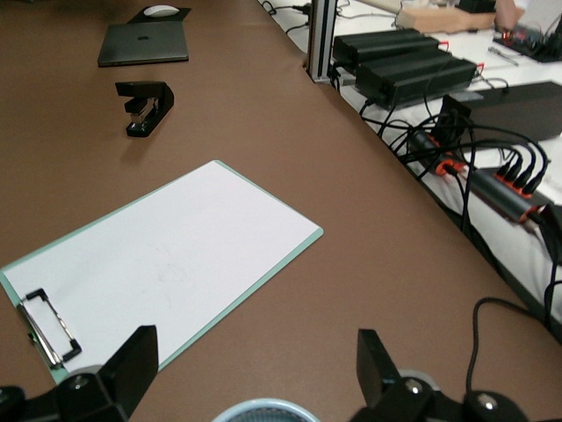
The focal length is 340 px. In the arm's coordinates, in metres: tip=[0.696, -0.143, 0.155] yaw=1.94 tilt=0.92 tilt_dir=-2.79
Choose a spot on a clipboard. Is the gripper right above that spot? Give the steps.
Clipboard: at (170, 261)
Going straight down, the gripper lands: below the picture
Offset right in the picture: about -0.112 m
Offset up in the picture: about 0.167 m
Picture right, in the arm's axes = (cos(yaw), sin(yaw)) = (cos(1.94), sin(1.94)) = (-0.361, 0.933)
Picture up, in the arm's axes = (-sin(yaw), cos(yaw)) = (-0.933, -0.361)
Move = offset right * picture right + offset up * picture up = -0.112 * (-0.361, 0.933) + 0.167 * (-0.933, -0.361) = (-0.115, -0.165) m
New position = tip + move = (0.696, -0.143) + (-0.115, -0.165) = (0.581, -0.308) m
Length of the move = sqrt((-0.115)^2 + (-0.165)^2) = 0.201 m
Lined up (within 0.02 m)? 0.201 >= 0.02, so no
